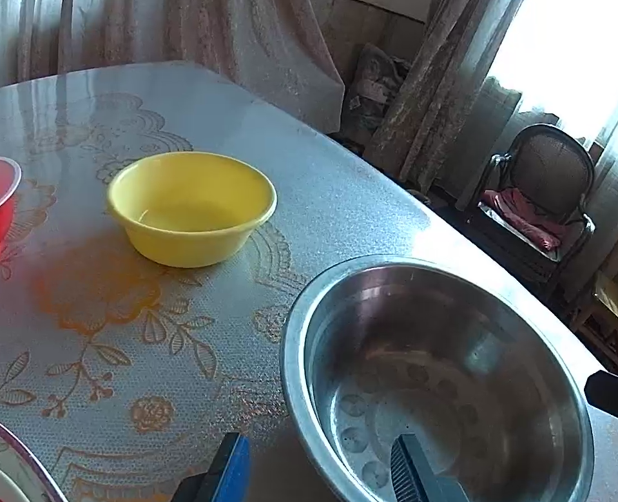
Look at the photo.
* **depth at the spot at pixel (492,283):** 34.1 centimetres.
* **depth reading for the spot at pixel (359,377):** 21.2 centimetres.
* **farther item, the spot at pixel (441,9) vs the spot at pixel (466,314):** The spot at pixel (441,9).
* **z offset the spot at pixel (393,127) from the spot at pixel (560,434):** 210.0 centimetres.
